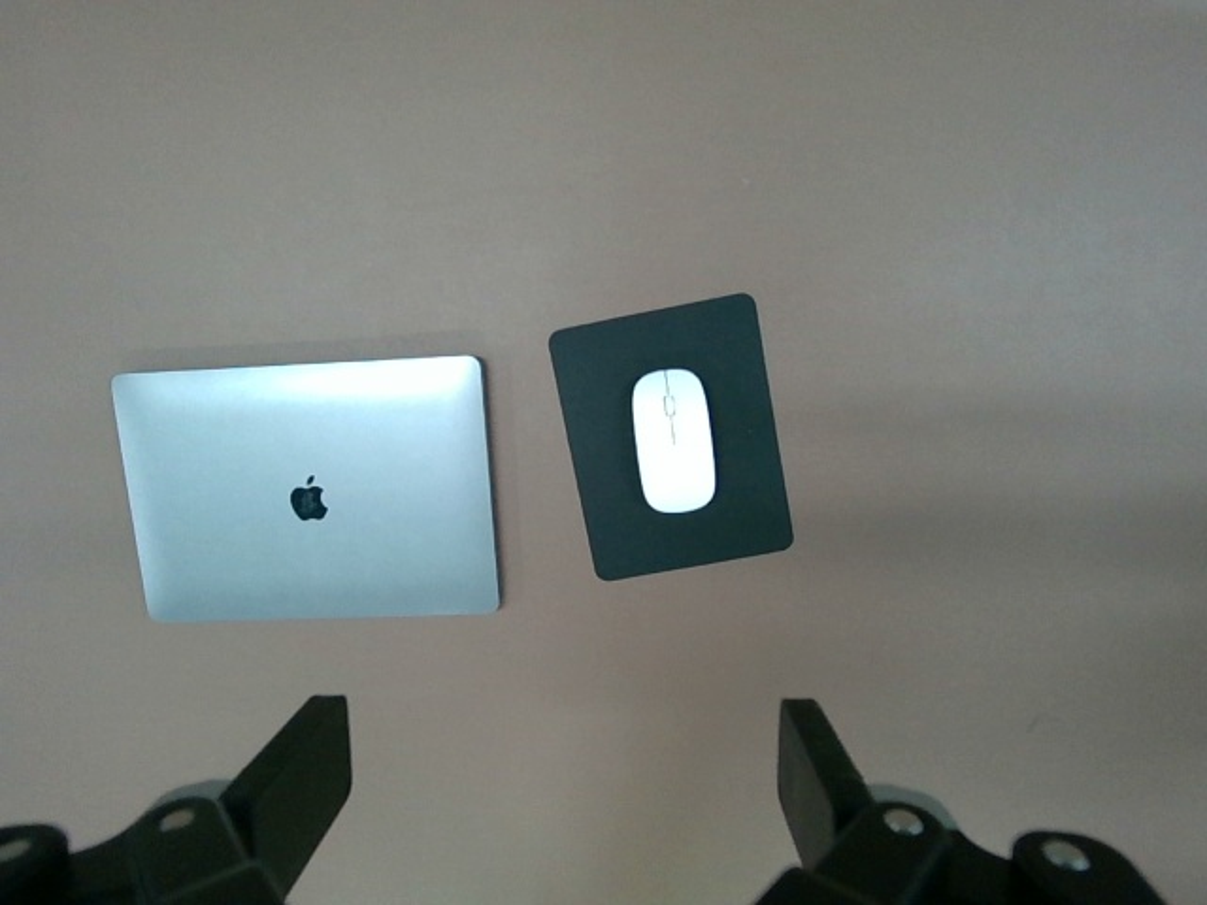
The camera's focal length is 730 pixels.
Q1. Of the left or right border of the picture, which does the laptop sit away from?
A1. right

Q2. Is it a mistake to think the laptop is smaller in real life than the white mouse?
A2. yes

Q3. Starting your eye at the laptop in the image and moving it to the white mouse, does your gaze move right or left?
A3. right

